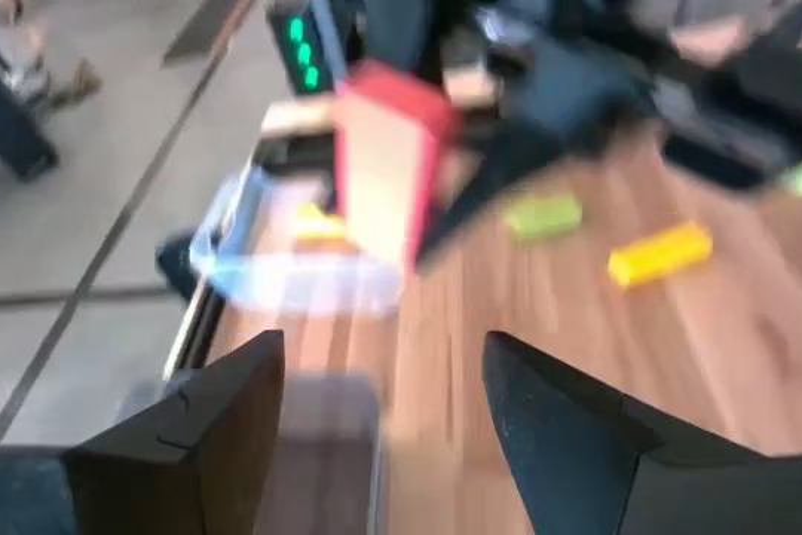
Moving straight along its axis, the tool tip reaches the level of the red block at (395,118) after 37 millimetres.
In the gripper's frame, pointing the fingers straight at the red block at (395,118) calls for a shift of 2 millimetres to the right and 50 millimetres up.
